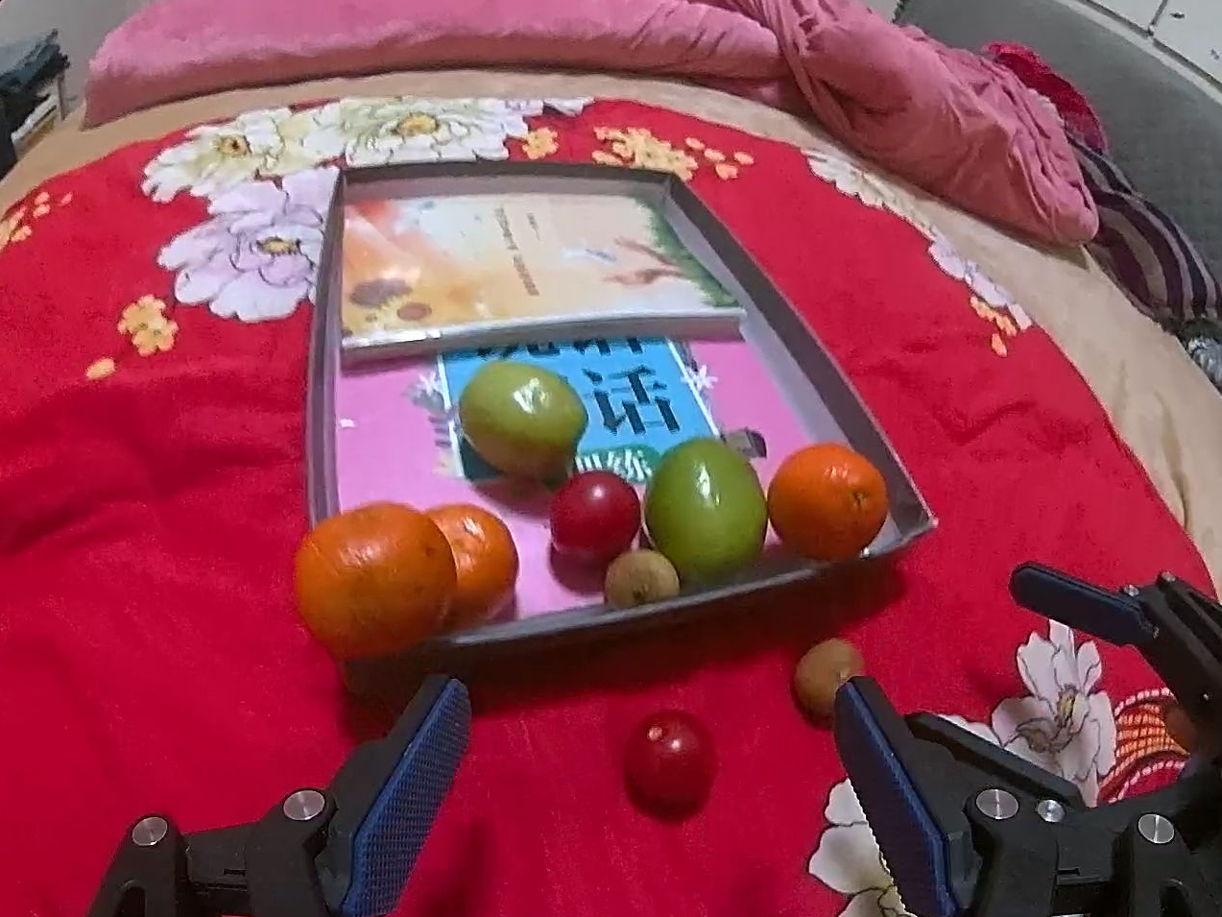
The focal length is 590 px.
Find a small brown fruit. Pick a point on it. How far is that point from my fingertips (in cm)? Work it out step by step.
Where the fingertips would meet: at (656, 680), depth ≈ 13.1 cm
Small brown fruit: at (826, 674), depth ≈ 19.8 cm
Ahead = object depth - fingertip depth = 19.8 - 13.1 = 6.7 cm
Right of the fingertips ≈ 5.9 cm
Down from the fingertips ≈ 1.7 cm
Total distance = √(ahead² + right² + down²) = √(6.7² + 5.9² + 1.7²) = 9.1 cm
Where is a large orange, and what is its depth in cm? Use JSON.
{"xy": [374, 578], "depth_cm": 12.2}
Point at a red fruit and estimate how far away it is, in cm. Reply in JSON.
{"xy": [670, 763], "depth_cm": 16.5}
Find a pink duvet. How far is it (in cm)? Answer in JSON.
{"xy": [766, 43], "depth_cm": 60.8}
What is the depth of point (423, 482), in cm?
20.7
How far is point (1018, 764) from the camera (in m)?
0.12
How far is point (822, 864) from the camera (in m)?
0.17
